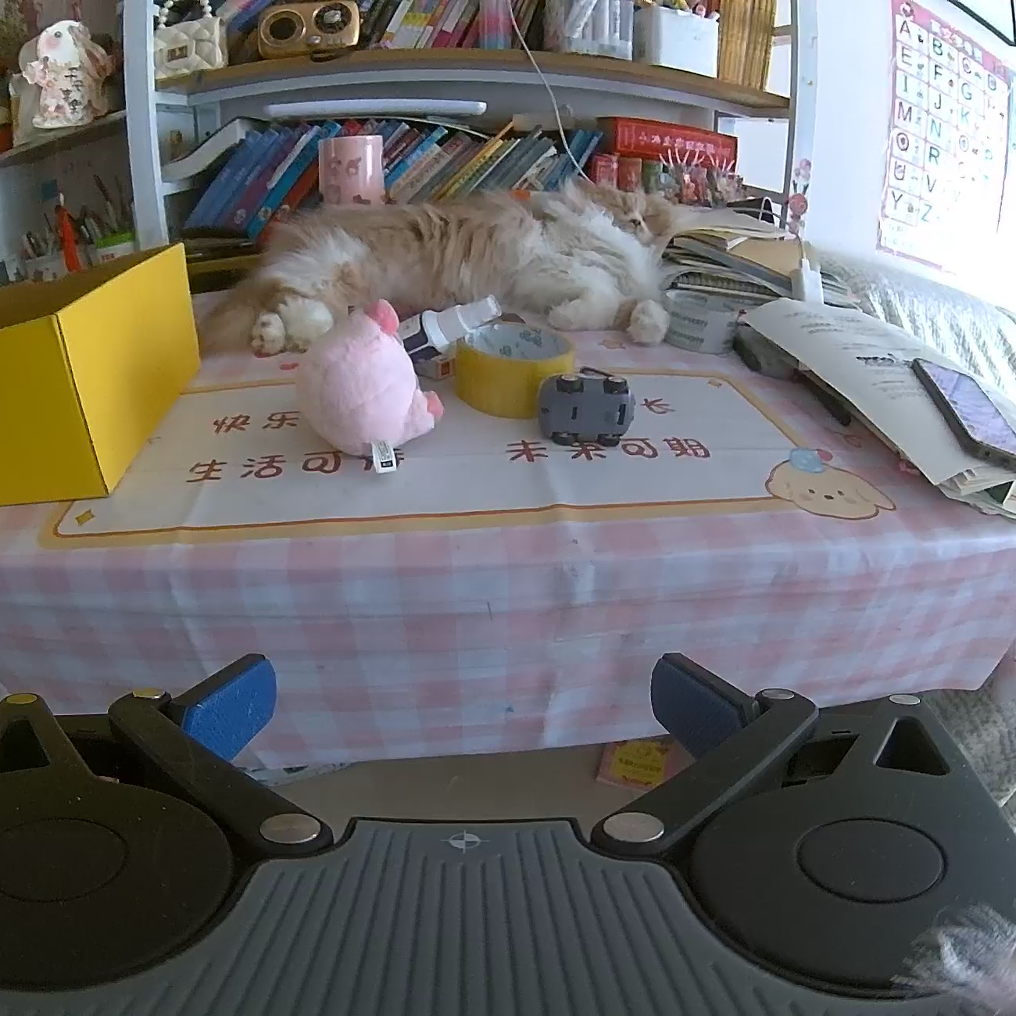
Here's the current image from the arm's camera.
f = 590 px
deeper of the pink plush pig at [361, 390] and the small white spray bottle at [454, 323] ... the small white spray bottle
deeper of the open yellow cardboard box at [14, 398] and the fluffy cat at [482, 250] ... the fluffy cat
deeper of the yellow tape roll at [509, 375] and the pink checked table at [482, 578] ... the yellow tape roll
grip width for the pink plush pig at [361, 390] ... 6.8 centimeters
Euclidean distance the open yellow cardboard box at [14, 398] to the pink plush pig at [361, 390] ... 21.1 centimeters
